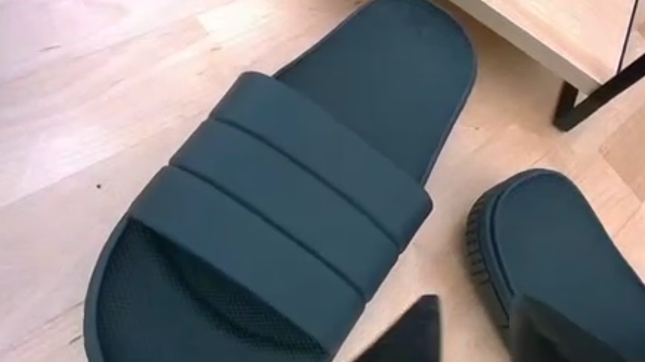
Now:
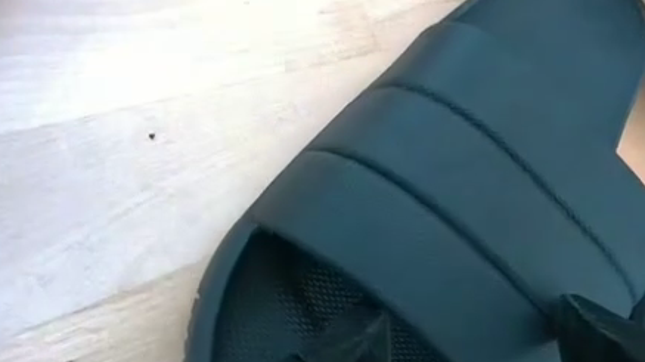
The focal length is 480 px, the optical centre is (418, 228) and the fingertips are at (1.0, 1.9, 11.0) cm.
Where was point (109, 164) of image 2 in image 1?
[73, 212]
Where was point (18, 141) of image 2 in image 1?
[11, 210]
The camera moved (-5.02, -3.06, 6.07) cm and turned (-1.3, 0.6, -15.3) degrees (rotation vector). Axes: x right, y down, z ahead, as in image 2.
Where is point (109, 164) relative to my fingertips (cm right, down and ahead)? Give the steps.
In image 1: (73, 212)
Lens distortion: small
Without the rotation = (73, 212) rotated by (1.3, -0.6, 15.3) degrees = (82, 109)
Shift in y = 109 - 164 = -55 px
Pixels from centre = 109 - 228 = -119 px
Depth = (focal length * move down - pixels from centre * move ahead) / shift = (480 * (-3.06) - (-119) * 6.07) / (-55) = (-1468.8 - (-722.33)) / (-55) = -746.47 / (-55) = 13.6 cm
Right of the camera = (x - centre x) * depth / focal length = (109 - 418) * 13.6 / 480 = -8.8 cm
Down from the camera = (y - centre y) * depth / focal length = (164 - 228) * 13.6 / 480 = -1.8 cm
Offset = (right, down, depth) - fingertips = (-8.8, -1.8, 13.6) - (1.0, 1.9, 11.0) = (-9.8, -3.7, 2.6) cm
Between the fingers? no
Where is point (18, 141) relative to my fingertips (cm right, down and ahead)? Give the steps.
In image 1: (11, 210)
Lens distortion: small
Without the rotation = (11, 210) rotated by (1.3, -0.6, 15.3) degrees = (22, 90)
Shift in y = 90 - 141 = -51 px
Pixels from centre = 90 - 228 = -138 px
Depth = (focal length * move down - pixels from centre * move ahead) / shift = (480 * (-3.06) - (-138) * 6.07) / (-51) = (-1468.8 - (-837.66)) / (-51) = -631.14 / (-51) = 12.4 cm
Right of the camera: about -10.5 cm
Down from the camera: about -2.3 cm
Offset = (right, down, depth) - fingertips = (-10.5, -2.3, 12.4) - (1.0, 1.9, 11.0) = (-11.5, -4.2, 1.4) cm
Between the fingers? no
